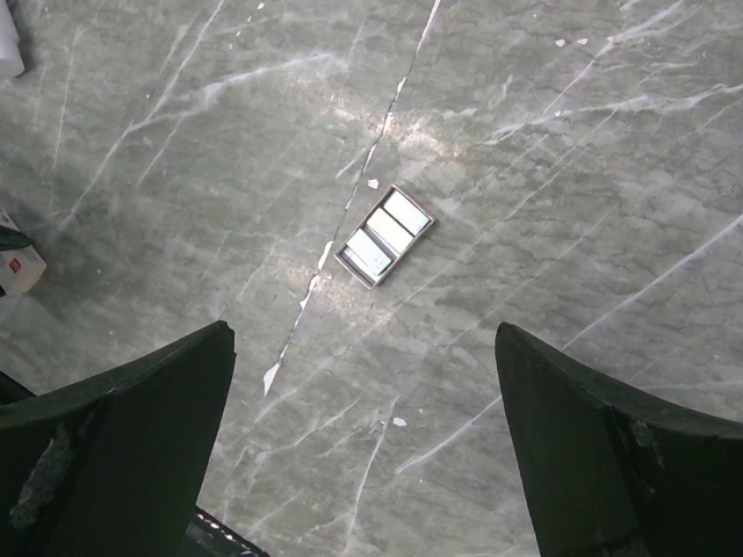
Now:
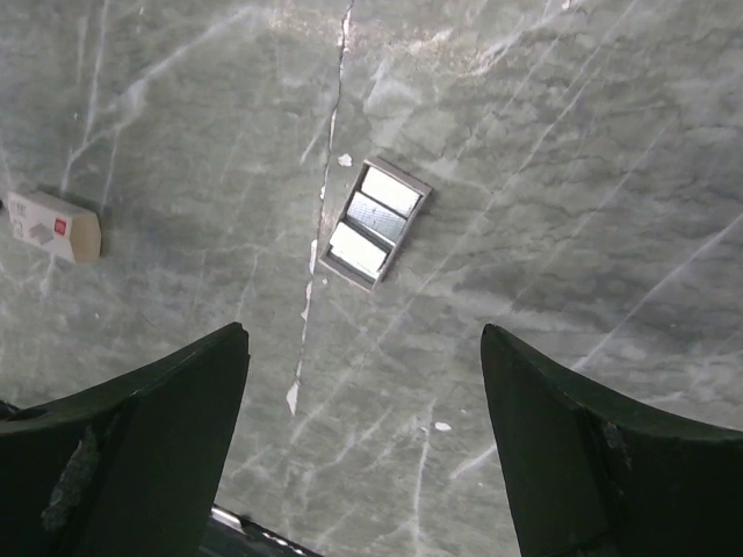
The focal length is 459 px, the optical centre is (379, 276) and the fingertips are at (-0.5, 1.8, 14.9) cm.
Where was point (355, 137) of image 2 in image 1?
[386, 168]
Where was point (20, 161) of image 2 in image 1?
[77, 120]
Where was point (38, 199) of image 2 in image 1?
[83, 155]
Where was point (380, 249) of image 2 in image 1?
[387, 256]
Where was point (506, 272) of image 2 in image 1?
[480, 296]
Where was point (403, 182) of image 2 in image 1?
[418, 207]
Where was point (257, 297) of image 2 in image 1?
[264, 280]
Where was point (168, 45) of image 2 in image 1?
[252, 64]
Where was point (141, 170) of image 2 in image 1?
[192, 152]
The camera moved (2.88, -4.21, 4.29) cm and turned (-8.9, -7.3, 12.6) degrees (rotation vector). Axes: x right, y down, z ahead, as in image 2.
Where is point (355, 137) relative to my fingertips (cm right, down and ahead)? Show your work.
Match in image 1: (386, 168)
Lens distortion: small
Without the rotation = (386, 168) rotated by (8.9, 7.3, -12.6) degrees = (413, 83)
Parallax in x = 413 - 355 = 58 px
Pixels from centre = 413 - 379 = 34 px
Depth = (focal length * move right - pixels from centre * move ahead) / parallax = (459 * 2.88 - 34 * 4.29) / 58 = (1321.92 - 145.86) / 58 = 1176.06 / 58 = 20.3 cm
Right of the camera = (x - centre x) * depth / focal length = (355 - 379) * 20.3 / 459 = -1.1 cm
Down from the camera = (y - centre y) * depth / focal length = (137 - 276) * 20.3 / 459 = -6.1 cm
From the fingertips = (right, down, depth) - fingertips = (-1.1, -6.1, 20.3) - (-0.5, 1.8, 14.9) = (-0.6, -7.9, 5.4) cm
Would closing now pinch that exact spot? no
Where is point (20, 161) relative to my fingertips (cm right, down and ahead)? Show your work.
Match in image 1: (77, 120)
Lens distortion: small
Without the rotation = (77, 120) rotated by (8.9, 7.3, -12.6) degrees = (108, 116)
Parallax in x = 108 - 20 = 88 px
Pixels from centre = 108 - 379 = -271 px
Depth = (focal length * move right - pixels from centre * move ahead) / parallax = (459 * 2.88 - (-271) * 4.29) / 88 = (1321.92 - (-1162.59)) / 88 = 2484.51 / 88 = 28.2 cm
Right of the camera ~ -22.4 cm
Down from the camera ~ -7.1 cm
From the fingertips = (right, down, depth) - fingertips = (-22.4, -7.1, 28.2) - (-0.5, 1.8, 14.9) = (-21.9, -8.9, 13.3) cm
Would closing now pinch that exact spot? no
